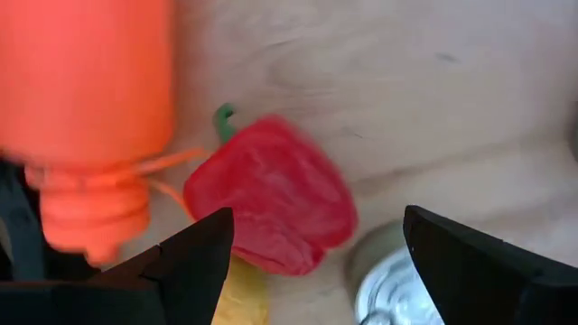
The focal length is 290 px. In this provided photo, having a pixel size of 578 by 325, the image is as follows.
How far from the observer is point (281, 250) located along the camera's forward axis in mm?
147

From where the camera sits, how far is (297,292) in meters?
0.21

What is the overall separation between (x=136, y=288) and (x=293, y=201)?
92 mm

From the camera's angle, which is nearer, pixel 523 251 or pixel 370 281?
pixel 523 251

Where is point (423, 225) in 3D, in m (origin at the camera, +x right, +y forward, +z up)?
(0.041, 0.092, -0.019)

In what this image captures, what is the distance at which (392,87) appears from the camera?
0.594ft

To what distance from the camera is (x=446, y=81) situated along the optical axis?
18.1cm

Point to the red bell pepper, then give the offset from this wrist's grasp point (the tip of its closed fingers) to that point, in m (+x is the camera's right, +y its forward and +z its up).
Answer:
(273, 207), offset (-0.019, 0.032, -0.001)

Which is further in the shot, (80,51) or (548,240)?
(548,240)

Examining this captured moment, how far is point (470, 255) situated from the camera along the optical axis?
0.07 meters

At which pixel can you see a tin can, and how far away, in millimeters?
(397, 289), 173 millimeters

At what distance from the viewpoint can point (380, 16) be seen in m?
0.17

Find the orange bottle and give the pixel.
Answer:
[91, 118]

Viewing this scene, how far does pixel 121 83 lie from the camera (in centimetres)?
14.0

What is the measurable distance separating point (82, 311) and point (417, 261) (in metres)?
0.09

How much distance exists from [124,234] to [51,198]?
0.128ft

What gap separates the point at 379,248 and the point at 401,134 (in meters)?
0.08

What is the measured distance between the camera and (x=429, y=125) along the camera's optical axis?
18.8 cm

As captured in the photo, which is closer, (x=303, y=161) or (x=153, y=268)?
(x=153, y=268)

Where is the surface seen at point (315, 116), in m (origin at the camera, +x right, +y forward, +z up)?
(0.015, 0.184, 0.031)
